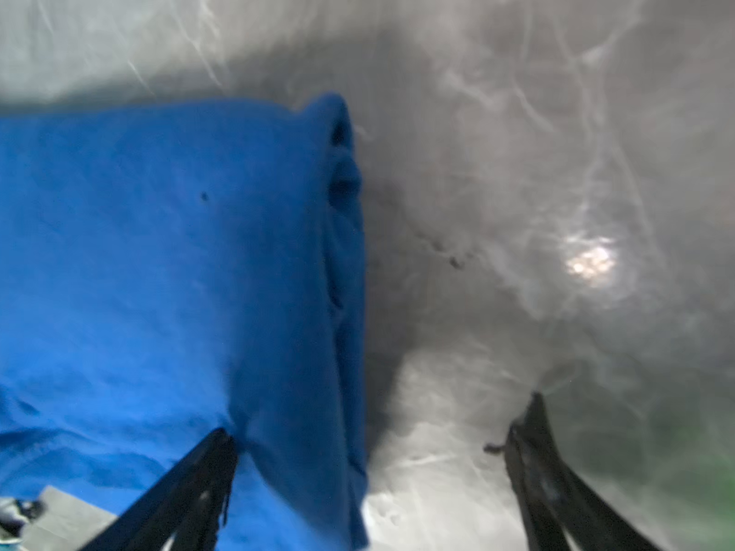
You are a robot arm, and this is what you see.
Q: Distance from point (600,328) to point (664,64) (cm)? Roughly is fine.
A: Just about 5 cm.
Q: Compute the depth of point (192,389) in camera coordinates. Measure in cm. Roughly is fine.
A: Roughly 9 cm from the viewpoint.
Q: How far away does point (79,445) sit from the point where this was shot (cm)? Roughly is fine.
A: I'd say 13 cm.
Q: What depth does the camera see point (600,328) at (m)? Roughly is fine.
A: Somewhere near 0.07 m.
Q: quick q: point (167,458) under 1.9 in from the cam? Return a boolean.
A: false
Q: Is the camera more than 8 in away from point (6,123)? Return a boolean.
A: false
